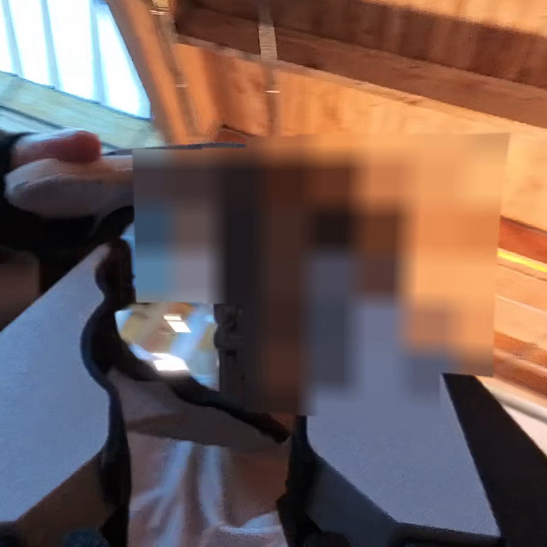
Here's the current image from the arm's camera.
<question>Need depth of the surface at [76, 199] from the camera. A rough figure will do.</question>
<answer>6 in.</answer>
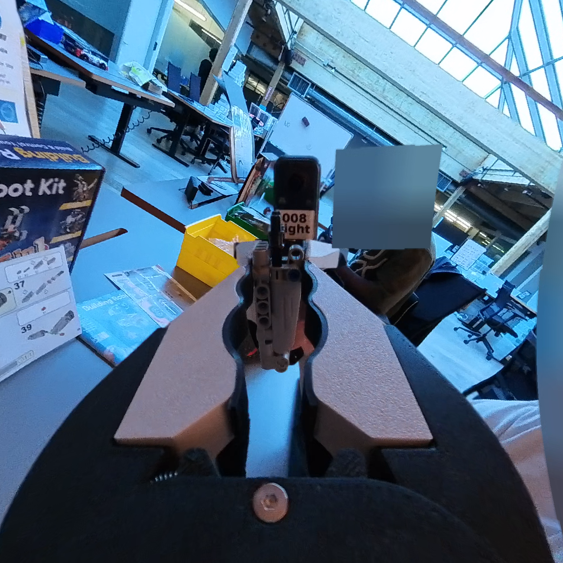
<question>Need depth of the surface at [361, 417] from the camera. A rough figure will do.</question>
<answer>3 in.</answer>
